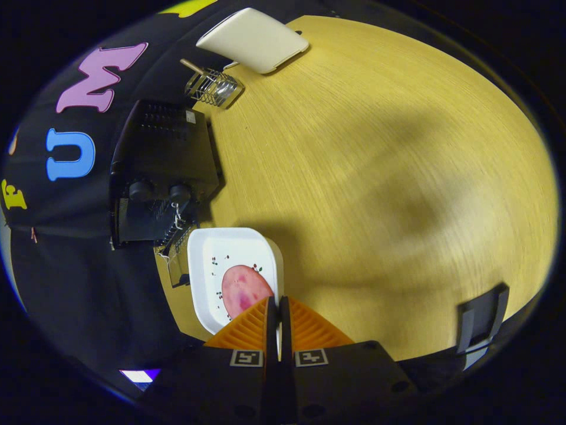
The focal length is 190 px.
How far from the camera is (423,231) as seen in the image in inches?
5.74

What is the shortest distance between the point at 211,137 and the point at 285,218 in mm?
276

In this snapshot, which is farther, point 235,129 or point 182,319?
point 182,319

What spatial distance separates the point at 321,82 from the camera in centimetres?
20.1

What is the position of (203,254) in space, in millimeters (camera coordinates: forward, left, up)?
(235, 106, -63)

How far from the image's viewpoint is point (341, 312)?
0.201 meters

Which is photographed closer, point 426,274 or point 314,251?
point 426,274

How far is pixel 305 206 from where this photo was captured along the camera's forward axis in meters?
0.230

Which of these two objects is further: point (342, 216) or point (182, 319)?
point (182, 319)

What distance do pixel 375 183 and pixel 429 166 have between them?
61 mm

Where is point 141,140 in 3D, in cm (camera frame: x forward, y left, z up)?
(22.7, 22.4, 13.6)

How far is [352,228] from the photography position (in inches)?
7.70

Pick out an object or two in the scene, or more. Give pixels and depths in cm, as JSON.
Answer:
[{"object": "plate", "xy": [234, 245], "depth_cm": 20.1}, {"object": "open toaster oven", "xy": [158, 171], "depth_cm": 23.1}]

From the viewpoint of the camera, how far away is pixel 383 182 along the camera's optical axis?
0.171 m

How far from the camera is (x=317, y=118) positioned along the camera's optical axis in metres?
0.212

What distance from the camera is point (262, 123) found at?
0.270 metres

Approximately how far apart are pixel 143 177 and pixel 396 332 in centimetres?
39.9

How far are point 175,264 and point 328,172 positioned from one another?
51.2 centimetres
